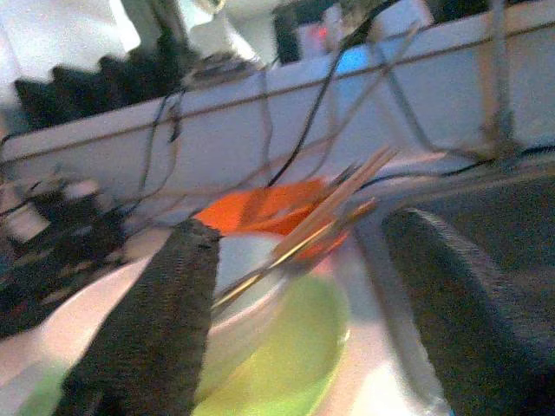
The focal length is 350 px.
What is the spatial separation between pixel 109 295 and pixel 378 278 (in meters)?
0.230

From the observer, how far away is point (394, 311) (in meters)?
0.267

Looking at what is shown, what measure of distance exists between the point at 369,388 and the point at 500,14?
1.746ft

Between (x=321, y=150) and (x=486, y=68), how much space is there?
11.39 inches

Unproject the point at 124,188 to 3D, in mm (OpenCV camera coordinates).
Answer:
(-300, -41, 661)

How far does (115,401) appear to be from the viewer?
0.055 meters

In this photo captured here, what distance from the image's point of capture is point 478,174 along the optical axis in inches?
21.96

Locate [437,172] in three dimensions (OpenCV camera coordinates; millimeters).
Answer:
(264, -64, 586)

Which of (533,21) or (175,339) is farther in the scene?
(533,21)

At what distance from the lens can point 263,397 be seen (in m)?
0.211

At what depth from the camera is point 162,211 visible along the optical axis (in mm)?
654

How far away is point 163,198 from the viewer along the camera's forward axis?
25.59 inches

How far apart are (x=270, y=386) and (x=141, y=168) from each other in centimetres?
52.9

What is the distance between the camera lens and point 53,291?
0.422m

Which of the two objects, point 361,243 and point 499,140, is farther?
point 499,140

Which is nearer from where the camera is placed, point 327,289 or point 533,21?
point 327,289

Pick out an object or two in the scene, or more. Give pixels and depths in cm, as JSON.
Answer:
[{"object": "green plate", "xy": [286, 355], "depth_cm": 24.0}]

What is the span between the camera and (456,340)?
0.226ft
